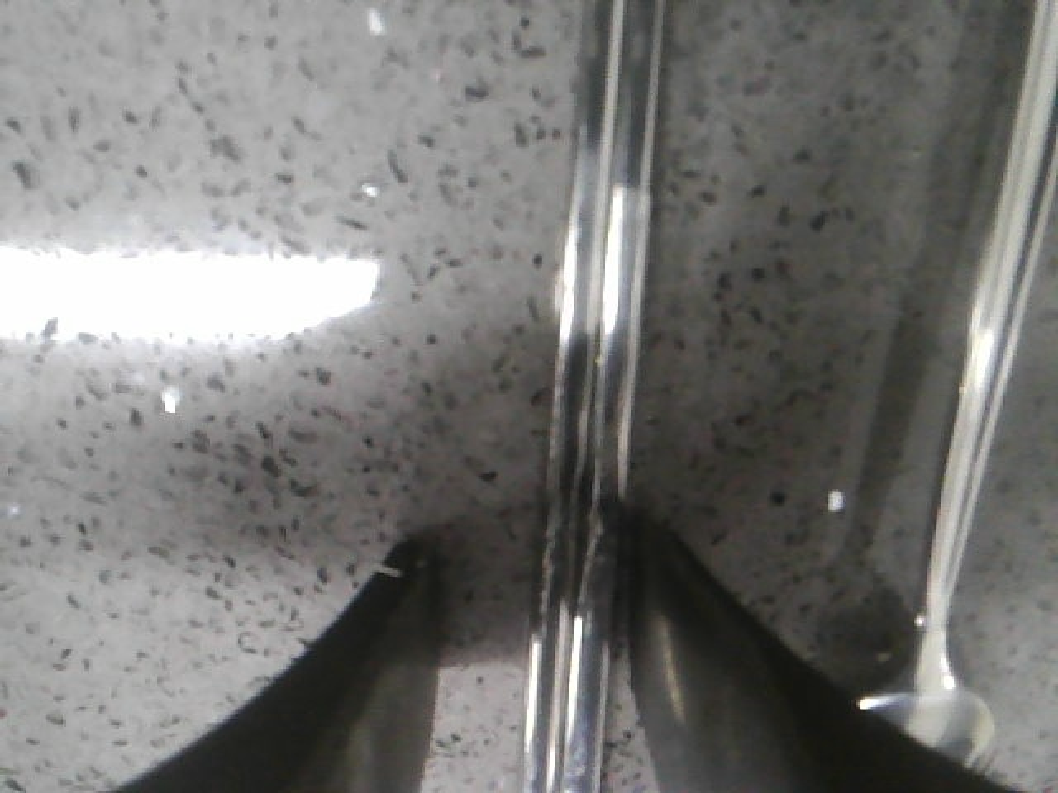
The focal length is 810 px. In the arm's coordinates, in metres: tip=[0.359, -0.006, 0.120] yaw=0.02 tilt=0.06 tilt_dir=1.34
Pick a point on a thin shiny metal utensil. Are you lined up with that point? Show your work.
Thin shiny metal utensil: at (928, 702)
Going straight down, the gripper lands at: (543, 571)
Error right in the image ≈ 0.061 m
Error up in the image ≈ -0.024 m
Image right, in the arm's axes = (cos(yaw), sin(yaw)) = (cos(0.02), sin(0.02)) = (1.000, 0.020)
Image up, in the arm's axes = (-sin(yaw), cos(yaw)) = (-0.020, 1.000)
Move = error right * image right + error up * image up = 0.061 * (1.000, 0.020) + (-0.024) * (-0.020, 1.000) = (0.061, -0.023) m
Goal = tip + move = (0.359, -0.006) + (0.061, -0.023) = (0.420, -0.029) m
Distance to move = sqrt(0.061^2 + (-0.023)^2) = 0.065 m
Lined up (within 0.02 m)? 0.065 >= 0.02, so no
